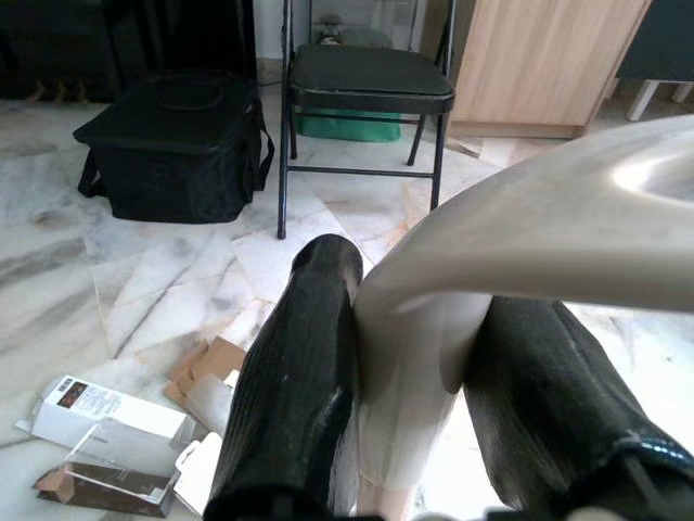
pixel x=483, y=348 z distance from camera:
71 millimeters.
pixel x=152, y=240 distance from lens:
1091 millimeters.
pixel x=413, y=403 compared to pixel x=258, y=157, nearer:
Pixel x=413, y=403.
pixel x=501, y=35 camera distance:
1379 millimeters.
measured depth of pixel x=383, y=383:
76 millimeters.
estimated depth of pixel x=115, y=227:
1113 millimeters.
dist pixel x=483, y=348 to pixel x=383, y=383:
18 millimeters.
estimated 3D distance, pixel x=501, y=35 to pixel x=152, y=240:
1210 millimeters.
